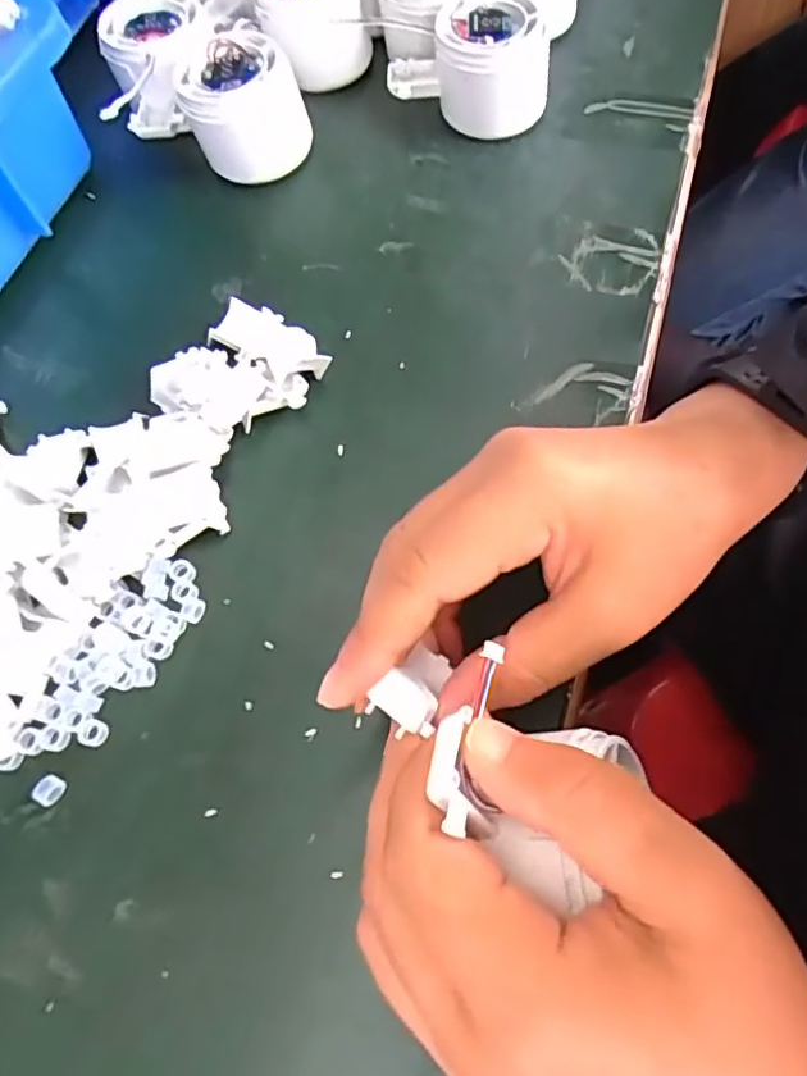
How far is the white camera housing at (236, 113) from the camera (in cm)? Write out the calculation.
Opposite edges: (213, 33), (288, 176)
Actual size ≈ 8.4 cm
Apparent size = √((288 − 213)² + (176 − 33)²) = 161 px
Focal length ≈ 720 px
Depth = focal length × actual size ÷ apparent size = 720 × 8.4 ÷ 161 = 37.6 cm
